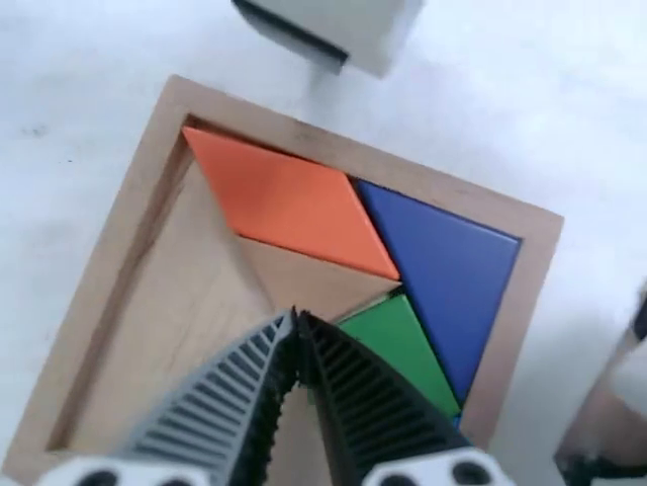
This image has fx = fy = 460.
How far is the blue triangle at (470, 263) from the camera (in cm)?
12.9
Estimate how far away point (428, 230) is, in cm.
12.7
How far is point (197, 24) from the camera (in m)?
0.141
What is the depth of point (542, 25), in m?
0.136
